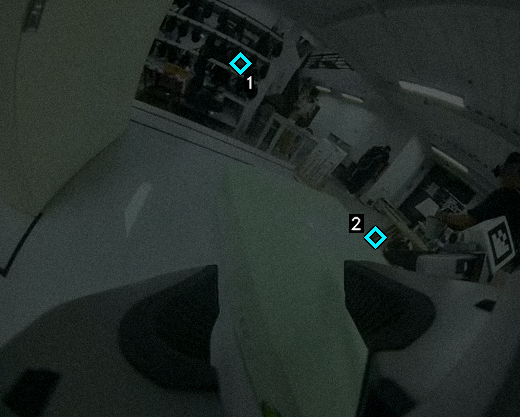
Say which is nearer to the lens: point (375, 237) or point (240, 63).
Point (375, 237).

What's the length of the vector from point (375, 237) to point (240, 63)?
~3.09 m.

